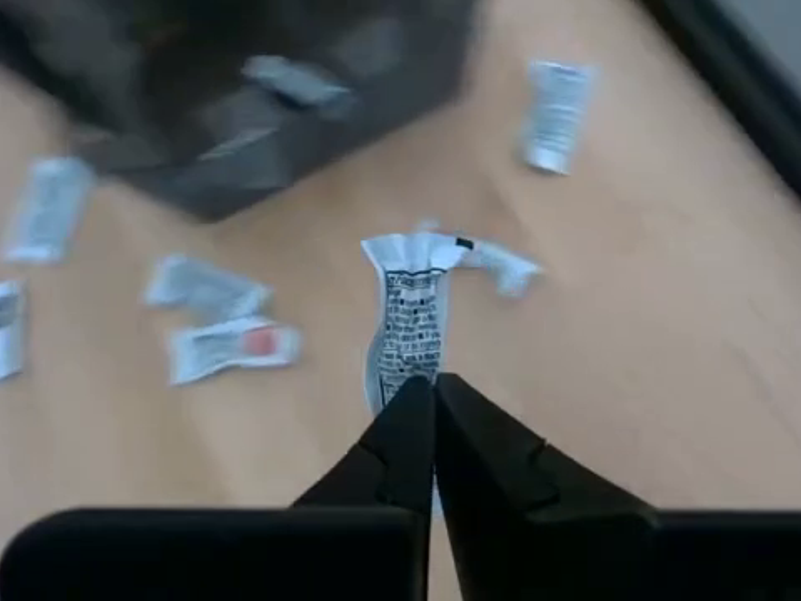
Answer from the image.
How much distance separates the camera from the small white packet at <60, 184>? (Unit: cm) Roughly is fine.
roughly 31cm
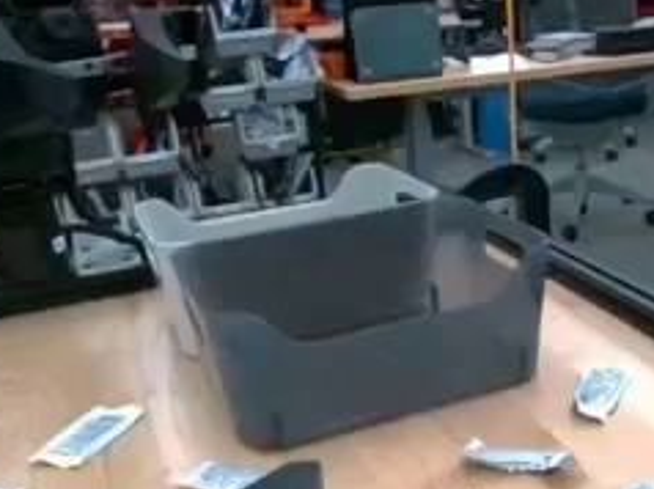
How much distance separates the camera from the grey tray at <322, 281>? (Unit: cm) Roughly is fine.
roughly 58cm
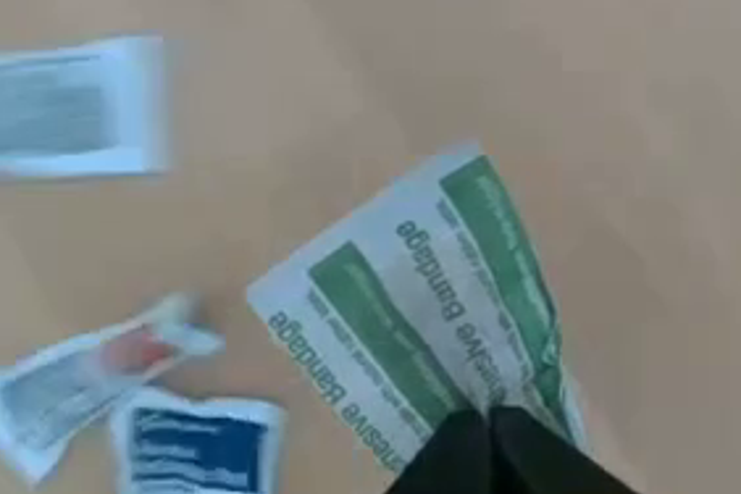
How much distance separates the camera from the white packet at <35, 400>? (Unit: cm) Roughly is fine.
roughly 21cm
